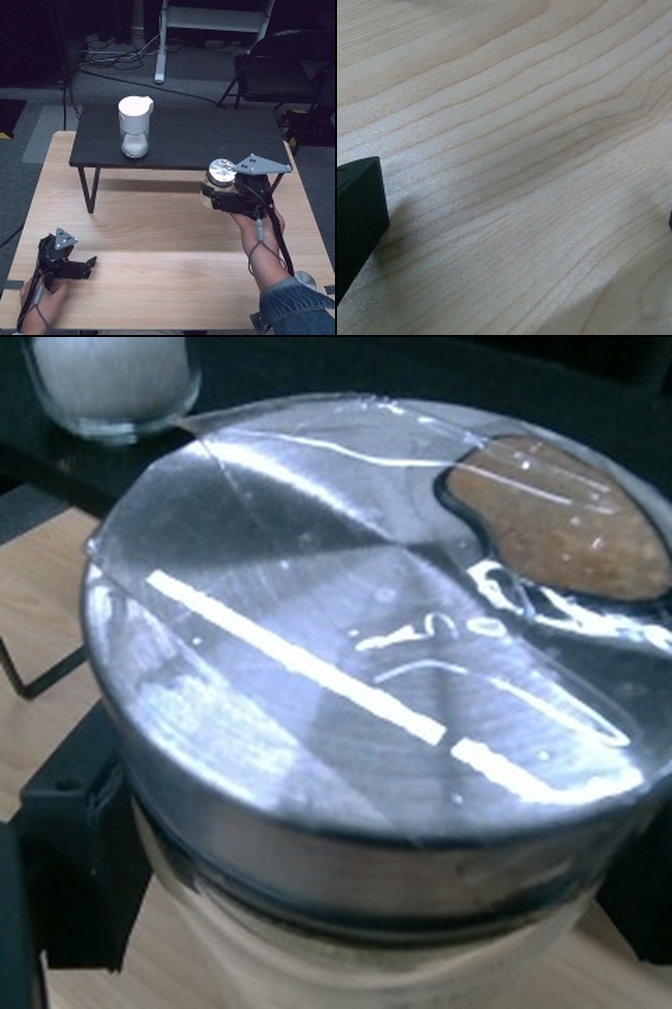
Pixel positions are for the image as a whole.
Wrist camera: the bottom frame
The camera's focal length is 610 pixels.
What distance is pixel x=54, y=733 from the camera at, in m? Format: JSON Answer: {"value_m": 0.389}
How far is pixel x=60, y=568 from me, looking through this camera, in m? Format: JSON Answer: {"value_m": 0.507}
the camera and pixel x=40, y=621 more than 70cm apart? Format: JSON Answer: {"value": false}
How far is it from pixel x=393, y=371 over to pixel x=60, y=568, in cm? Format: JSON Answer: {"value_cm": 35.1}
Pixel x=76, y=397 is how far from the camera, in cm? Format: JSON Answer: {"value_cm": 20.1}
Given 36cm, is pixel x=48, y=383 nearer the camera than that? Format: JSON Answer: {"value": true}
